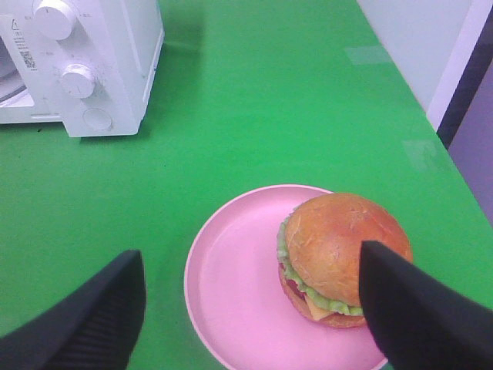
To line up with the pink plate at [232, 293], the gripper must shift left.
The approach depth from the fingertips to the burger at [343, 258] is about 15.5 cm.
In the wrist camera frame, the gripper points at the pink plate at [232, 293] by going down.
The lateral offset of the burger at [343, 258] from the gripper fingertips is 7.8 cm to the right.
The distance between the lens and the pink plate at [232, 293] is 38.2 cm.
